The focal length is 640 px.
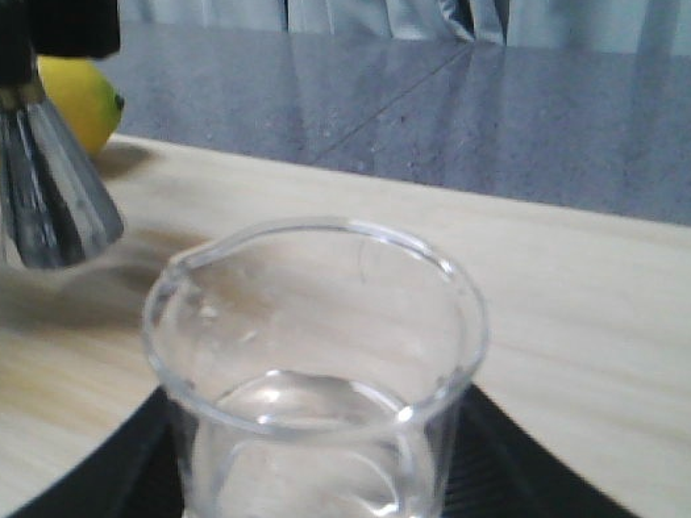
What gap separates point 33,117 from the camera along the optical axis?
19.9cm

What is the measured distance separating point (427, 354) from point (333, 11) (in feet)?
1.816

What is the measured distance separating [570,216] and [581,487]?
202mm

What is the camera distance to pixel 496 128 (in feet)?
1.350

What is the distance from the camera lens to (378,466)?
0.385 feet

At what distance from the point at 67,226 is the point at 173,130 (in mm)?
233

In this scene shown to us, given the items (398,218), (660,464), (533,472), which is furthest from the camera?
(398,218)

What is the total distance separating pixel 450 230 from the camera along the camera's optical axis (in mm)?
265

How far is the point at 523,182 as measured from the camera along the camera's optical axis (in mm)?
342

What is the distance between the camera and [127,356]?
205 millimetres

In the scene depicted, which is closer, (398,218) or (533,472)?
(533,472)

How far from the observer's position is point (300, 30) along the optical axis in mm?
671

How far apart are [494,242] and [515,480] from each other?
18.0 cm

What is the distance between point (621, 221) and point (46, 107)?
0.216 metres

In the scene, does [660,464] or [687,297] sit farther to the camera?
[687,297]

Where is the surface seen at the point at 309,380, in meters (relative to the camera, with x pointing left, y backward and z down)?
(0.009, -0.157, 0.030)

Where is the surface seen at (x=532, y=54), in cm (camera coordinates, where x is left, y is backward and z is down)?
(-15.8, -55.2, -17.3)

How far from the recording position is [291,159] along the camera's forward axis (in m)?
0.384

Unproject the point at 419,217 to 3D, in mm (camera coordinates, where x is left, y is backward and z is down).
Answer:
(-31, -276, -18)

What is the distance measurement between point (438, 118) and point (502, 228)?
186mm

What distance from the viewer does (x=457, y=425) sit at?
10.2cm

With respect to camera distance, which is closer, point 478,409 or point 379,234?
point 478,409

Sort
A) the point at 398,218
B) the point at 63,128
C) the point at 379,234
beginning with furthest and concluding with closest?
the point at 398,218 > the point at 63,128 > the point at 379,234
